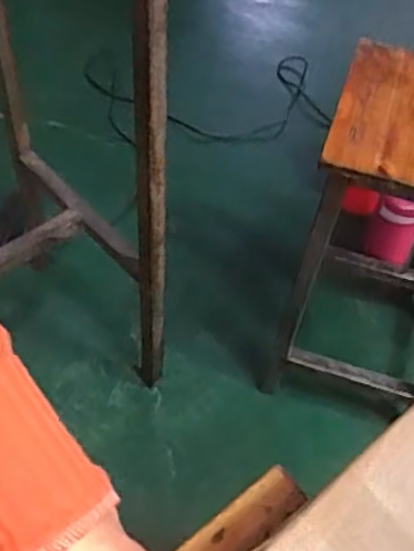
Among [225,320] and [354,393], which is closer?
[354,393]

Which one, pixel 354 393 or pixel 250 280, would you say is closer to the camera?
pixel 354 393

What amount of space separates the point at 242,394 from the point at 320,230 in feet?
1.674

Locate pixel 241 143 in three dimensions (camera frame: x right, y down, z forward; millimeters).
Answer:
(98, -369, 2000)

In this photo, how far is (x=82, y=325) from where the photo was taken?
5.028 feet

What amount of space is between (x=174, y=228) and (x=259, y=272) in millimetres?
253

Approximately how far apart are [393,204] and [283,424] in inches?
21.55

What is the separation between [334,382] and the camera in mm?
1452

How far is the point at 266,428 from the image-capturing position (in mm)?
1371

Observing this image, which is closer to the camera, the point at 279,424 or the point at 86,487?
the point at 86,487

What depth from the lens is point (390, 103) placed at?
3.453 feet

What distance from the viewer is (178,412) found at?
55.95 inches

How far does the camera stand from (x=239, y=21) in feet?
8.005

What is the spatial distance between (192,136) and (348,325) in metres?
0.748

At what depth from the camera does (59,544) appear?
11.50 inches

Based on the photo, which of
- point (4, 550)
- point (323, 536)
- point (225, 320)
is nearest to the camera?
point (4, 550)

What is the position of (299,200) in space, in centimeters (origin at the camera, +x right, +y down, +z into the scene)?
(22.5, -18.2, 173.5)

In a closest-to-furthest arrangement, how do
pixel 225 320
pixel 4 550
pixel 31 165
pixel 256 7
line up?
pixel 4 550, pixel 31 165, pixel 225 320, pixel 256 7

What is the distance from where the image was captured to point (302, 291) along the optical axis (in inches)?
48.52

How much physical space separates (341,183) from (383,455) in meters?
0.528

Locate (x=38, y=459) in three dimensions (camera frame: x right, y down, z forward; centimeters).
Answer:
(-7.1, 7.7, 30.7)

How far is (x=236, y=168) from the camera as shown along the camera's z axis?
193.8cm

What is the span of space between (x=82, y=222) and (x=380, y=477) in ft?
2.805
